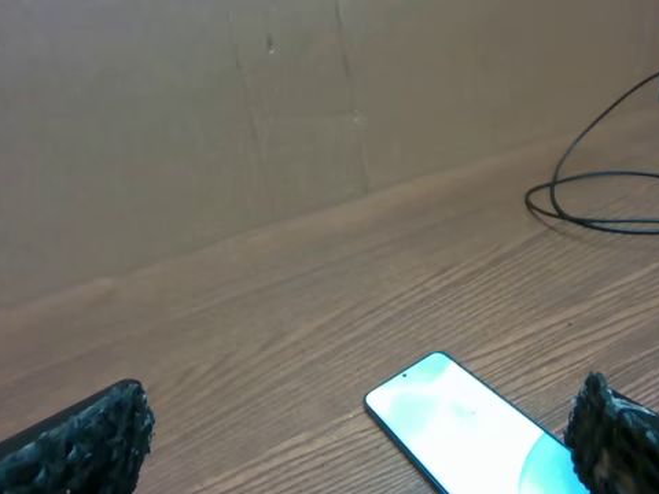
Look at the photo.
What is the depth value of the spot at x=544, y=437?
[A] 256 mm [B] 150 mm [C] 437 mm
A
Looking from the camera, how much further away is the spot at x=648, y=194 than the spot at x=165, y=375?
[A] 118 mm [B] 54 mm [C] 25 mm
A
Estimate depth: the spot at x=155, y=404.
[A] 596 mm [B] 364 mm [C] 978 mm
B
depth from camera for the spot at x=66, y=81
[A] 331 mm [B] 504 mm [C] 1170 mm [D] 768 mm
B
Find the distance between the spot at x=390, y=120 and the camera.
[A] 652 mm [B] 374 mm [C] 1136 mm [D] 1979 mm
A
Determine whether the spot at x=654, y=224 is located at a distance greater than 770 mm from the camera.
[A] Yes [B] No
B
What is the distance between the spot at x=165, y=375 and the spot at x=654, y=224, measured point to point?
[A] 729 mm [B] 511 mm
B
